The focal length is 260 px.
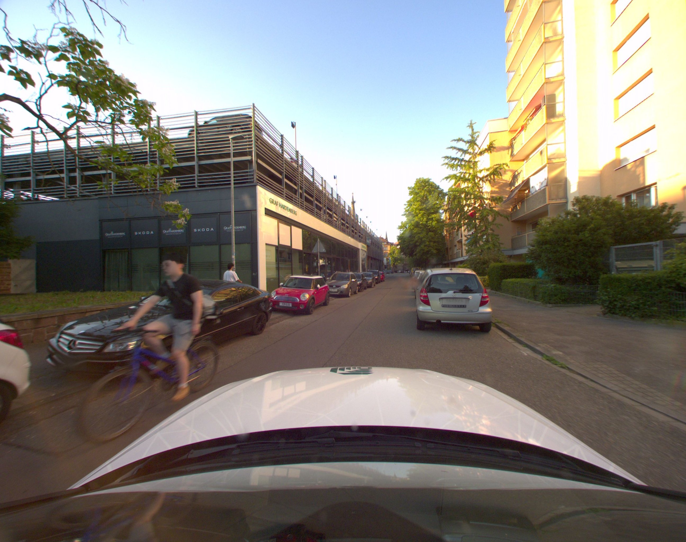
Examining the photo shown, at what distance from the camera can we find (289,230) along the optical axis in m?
16.2

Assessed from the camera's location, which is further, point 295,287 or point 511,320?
point 295,287

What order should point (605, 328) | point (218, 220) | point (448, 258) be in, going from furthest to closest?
point (448, 258) → point (218, 220) → point (605, 328)

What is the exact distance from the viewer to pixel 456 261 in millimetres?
42004

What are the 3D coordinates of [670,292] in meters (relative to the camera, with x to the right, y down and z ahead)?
(7.62, 0.54, 6.07)

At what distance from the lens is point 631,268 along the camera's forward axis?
27.4 feet

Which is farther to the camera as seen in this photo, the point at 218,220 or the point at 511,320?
the point at 218,220

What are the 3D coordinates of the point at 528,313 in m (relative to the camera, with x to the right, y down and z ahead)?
(5.70, 1.37, 8.11)

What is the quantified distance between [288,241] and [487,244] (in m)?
16.1

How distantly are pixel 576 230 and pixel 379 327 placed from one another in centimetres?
859

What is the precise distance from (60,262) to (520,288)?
2419cm

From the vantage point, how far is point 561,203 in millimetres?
17608

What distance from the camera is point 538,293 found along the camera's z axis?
32.7ft

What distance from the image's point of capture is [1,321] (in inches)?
108

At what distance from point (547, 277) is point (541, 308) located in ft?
6.18

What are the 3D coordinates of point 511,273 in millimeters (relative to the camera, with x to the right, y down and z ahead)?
(8674, 207, 13554)

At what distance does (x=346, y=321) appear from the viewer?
8.00 m

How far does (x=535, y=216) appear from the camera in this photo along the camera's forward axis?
21.8 m

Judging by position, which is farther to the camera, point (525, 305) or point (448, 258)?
point (448, 258)

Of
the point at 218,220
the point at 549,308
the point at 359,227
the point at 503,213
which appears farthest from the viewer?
the point at 359,227

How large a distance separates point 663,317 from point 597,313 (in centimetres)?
130

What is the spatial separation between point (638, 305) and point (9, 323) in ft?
38.1

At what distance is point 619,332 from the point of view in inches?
215
